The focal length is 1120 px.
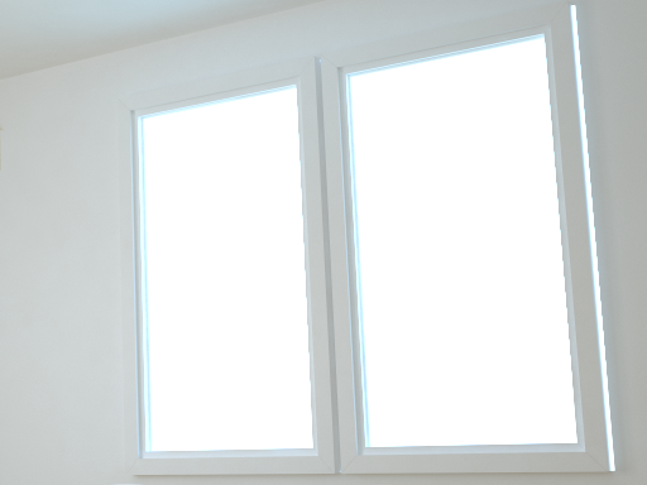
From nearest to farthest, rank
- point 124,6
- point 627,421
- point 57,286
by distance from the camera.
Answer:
point 627,421 < point 124,6 < point 57,286

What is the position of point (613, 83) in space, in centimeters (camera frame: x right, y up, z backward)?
(96, 53, -387)

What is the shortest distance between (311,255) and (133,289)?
82cm

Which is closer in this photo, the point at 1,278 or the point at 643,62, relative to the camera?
the point at 643,62

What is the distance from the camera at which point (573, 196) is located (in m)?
3.83

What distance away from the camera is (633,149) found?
12.5 feet

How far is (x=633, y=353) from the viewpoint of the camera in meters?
3.73

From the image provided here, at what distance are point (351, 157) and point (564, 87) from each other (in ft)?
2.68

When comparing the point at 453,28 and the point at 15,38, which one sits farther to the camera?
the point at 15,38

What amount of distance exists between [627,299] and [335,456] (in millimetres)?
1157

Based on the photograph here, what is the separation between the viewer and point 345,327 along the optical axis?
4.12 meters

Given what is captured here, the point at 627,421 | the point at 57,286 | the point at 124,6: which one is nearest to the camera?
the point at 627,421

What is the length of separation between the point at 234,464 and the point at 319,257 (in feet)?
2.81

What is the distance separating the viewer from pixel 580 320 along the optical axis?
12.4 feet

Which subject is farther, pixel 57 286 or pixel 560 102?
pixel 57 286

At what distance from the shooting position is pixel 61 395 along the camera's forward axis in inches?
185

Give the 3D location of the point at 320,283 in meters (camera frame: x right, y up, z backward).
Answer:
(-0.01, -0.15, -4.19)

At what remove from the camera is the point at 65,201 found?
481cm

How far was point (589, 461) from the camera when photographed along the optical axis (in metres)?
3.70

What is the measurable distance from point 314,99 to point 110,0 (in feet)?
2.83

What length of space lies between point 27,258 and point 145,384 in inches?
34.2

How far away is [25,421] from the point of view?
4.76 m

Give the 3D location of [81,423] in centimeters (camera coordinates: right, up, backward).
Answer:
(-102, -76, -463)
